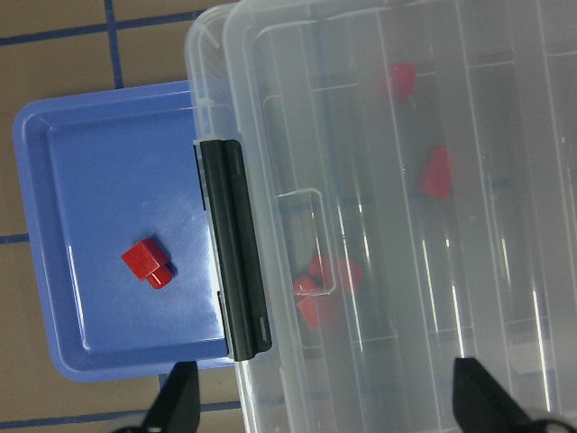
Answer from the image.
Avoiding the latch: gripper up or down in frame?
down
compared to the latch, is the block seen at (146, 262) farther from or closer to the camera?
farther
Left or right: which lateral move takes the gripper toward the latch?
left
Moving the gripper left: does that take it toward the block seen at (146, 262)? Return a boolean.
true
